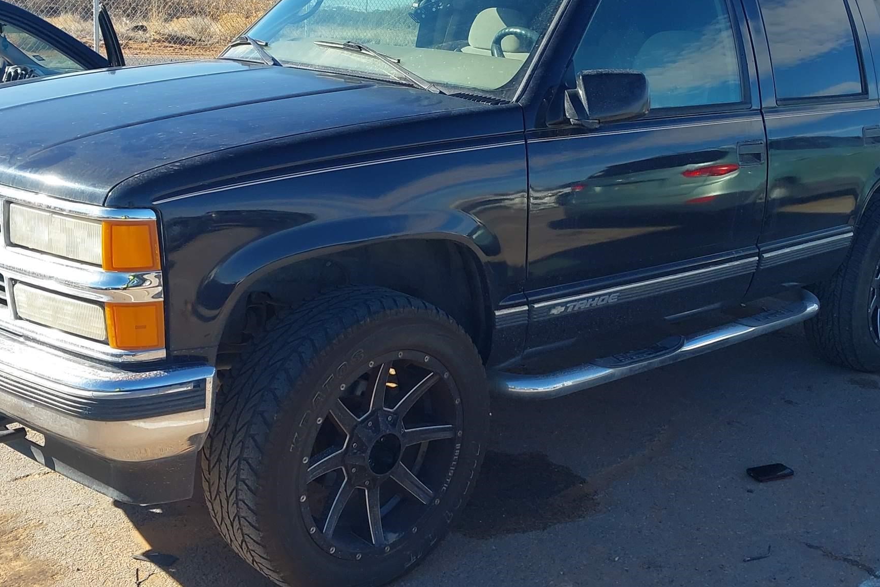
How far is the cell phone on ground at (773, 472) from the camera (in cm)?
405.5
